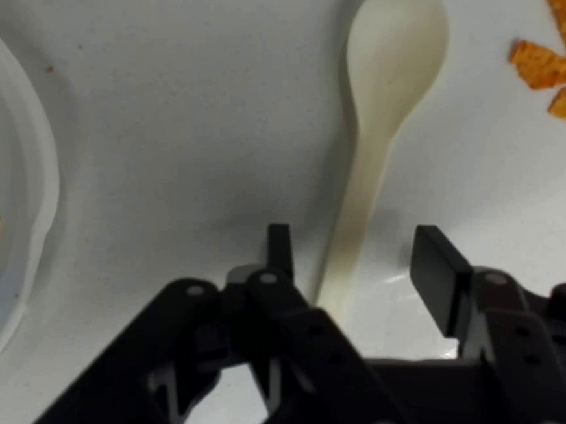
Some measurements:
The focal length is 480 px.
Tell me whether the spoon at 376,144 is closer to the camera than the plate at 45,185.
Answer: No
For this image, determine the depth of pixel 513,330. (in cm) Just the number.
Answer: 9.9
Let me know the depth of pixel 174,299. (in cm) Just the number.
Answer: 11.4
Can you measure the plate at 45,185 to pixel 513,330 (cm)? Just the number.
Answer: 13.8
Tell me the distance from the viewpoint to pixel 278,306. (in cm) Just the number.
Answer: 11.2
